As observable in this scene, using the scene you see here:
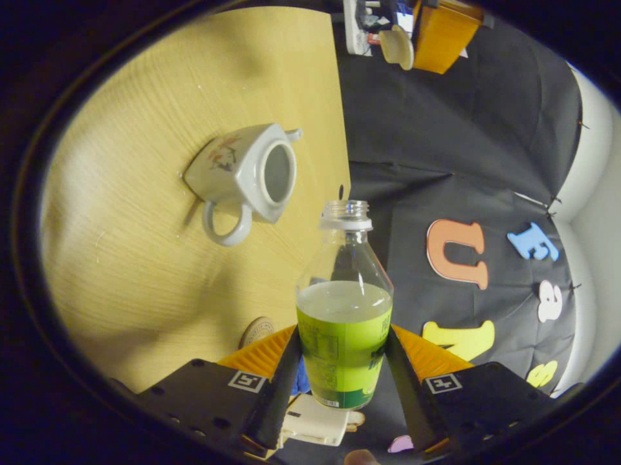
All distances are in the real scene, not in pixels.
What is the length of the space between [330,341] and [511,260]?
3.173ft

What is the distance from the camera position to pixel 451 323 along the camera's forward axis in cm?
49.5

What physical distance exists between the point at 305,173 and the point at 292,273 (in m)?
0.21

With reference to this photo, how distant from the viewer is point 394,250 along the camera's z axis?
2.319 ft

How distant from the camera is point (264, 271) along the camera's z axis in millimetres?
282

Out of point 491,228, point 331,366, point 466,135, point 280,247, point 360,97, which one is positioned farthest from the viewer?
point 360,97

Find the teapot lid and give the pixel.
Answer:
(396, 46)

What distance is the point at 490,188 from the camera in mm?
739

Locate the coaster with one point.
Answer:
[257, 330]

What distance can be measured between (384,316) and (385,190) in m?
0.84

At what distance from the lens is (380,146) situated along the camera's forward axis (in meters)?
0.94

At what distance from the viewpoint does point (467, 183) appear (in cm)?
77.0

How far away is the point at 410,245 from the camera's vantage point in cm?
71.3

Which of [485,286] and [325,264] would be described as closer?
[325,264]

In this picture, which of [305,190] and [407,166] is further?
[407,166]

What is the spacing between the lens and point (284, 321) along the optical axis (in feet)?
1.13

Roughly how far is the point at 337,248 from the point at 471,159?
1.16 metres

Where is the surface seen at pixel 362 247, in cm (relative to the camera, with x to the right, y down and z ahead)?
(2.8, 0.9, 11.2)

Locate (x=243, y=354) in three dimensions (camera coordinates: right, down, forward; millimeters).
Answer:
(-38, 70, 90)

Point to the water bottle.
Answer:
(345, 310)
